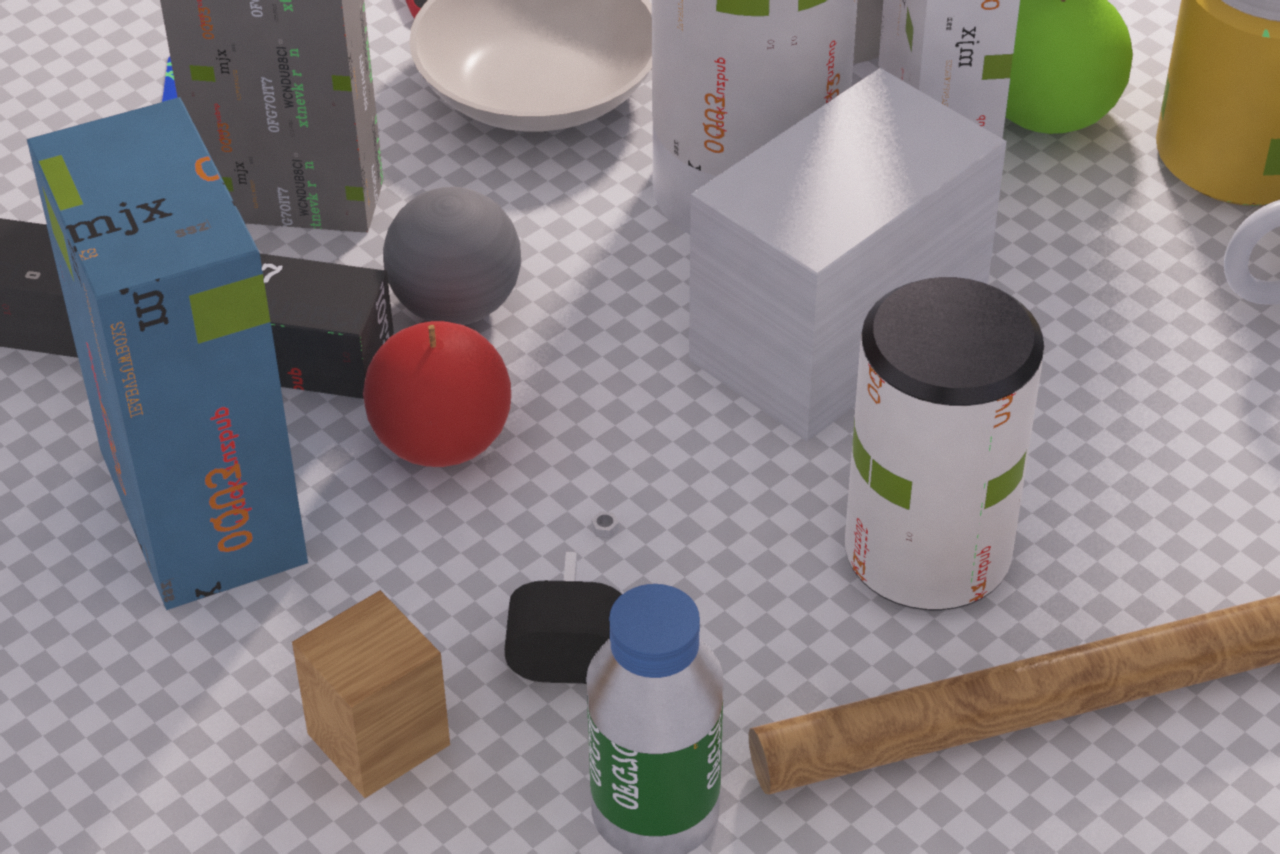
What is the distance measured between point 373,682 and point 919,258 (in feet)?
0.974

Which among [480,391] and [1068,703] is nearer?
[1068,703]

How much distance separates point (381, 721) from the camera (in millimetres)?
883

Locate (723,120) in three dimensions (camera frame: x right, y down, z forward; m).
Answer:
(0.036, -0.131, 1.061)

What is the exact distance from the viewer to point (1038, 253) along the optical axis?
1108 mm

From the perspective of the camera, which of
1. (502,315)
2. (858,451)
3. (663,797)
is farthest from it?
(502,315)

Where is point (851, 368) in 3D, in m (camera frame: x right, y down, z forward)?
(0.087, -0.024, 1.022)

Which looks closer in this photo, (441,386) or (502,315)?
(441,386)

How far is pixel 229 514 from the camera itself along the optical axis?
94.6 centimetres

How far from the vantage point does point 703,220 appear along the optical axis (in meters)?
0.997

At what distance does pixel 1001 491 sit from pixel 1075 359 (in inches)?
6.22

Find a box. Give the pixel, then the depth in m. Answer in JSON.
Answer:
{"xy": [173, 348], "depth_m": 0.877}

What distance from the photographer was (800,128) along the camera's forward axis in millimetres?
1021

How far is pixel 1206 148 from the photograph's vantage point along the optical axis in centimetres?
111.0

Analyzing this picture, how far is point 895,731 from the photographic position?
898 millimetres

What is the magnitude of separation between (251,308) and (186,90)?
225 mm

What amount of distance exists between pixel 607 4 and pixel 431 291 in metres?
0.231

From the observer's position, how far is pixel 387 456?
3.361ft
